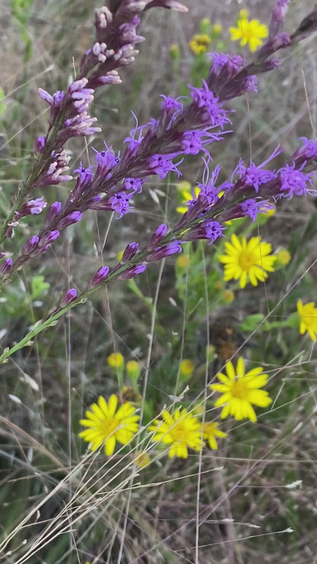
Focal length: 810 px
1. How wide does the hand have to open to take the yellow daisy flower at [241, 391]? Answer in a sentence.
I'd put it at 0.025 meters.
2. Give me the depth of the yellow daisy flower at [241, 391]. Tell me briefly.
Close to 0.329 meters.
